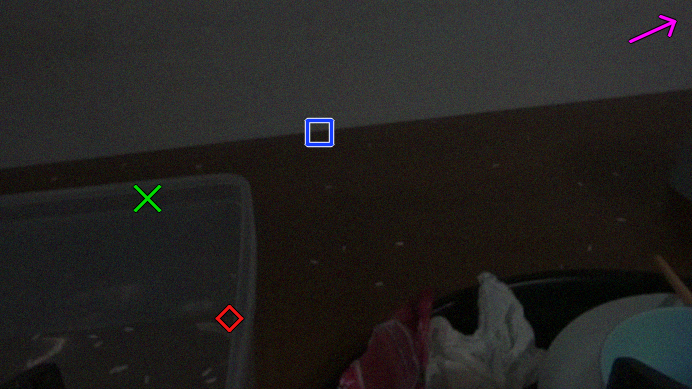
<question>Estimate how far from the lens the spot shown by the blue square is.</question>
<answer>~0.639 meters.</answer>
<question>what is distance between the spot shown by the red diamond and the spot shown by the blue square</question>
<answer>~0.317 meters.</answer>
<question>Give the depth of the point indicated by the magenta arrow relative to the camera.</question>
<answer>~0.644 meters.</answer>
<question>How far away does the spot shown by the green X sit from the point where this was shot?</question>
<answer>~0.325 meters.</answer>
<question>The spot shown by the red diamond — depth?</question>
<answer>~0.365 meters.</answer>
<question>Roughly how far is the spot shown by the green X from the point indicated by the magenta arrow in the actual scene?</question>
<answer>~0.627 meters.</answer>
